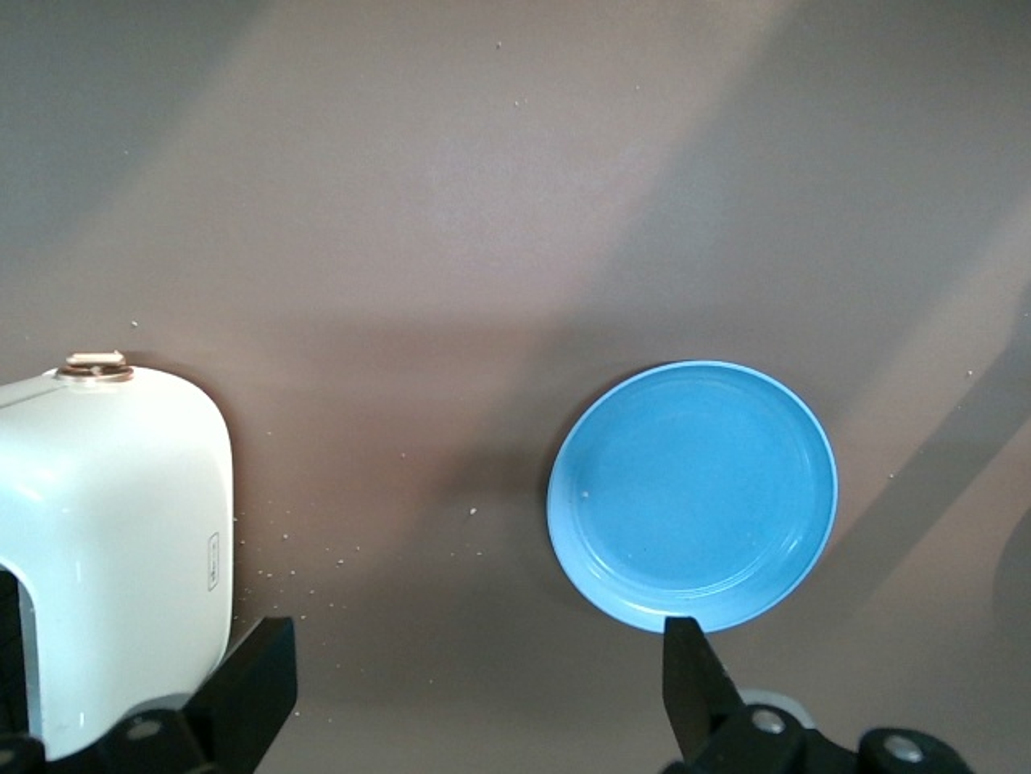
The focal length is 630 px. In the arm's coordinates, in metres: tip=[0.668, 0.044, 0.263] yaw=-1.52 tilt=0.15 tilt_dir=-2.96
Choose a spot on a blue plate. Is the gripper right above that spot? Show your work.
Blue plate: at (693, 491)
Going straight down, the gripper lands at: (497, 390)
Error right in the picture: about 0.137 m
Error up in the picture: about -0.077 m
Picture right, in the arm's axes = (cos(yaw), sin(yaw)) = (cos(-1.52), sin(-1.52)) = (0.051, -0.999)
Picture up, in the arm's axes = (-sin(yaw), cos(yaw)) = (0.999, 0.051)
Move = error right * picture right + error up * picture up = 0.137 * (0.051, -0.999) + (-0.077) * (0.999, 0.051) = (-0.070, -0.141) m
Target = tip + move = (0.668, 0.044) + (-0.070, -0.141) = (0.598, -0.097) m
Length of the move = sqrt((-0.070)^2 + (-0.141)^2) = 0.157 m
Lined up (within 0.02 m)? 0.157 >= 0.02, so no
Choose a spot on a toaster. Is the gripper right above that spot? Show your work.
Toaster: at (116, 463)
Going straight down, the gripper lands at: (497, 390)
Error right in the picture: about -0.184 m
Error up in the picture: about -0.002 m
Picture right, in the arm's axes = (cos(yaw), sin(yaw)) = (cos(-1.52), sin(-1.52)) = (0.051, -0.999)
Picture up, in the arm's axes = (-sin(yaw), cos(yaw)) = (0.999, 0.051)
Move = error right * picture right + error up * picture up = -0.184 * (0.051, -0.999) + (-0.002) * (0.999, 0.051) = (-0.011, 0.184) m
Target = tip + move = (0.668, 0.044) + (-0.011, 0.184) = (0.657, 0.228) m
Length of the move = sqrt((-0.011)^2 + 0.184^2) = 0.184 m
Lined up (within 0.02 m)? 0.184 >= 0.02, so no
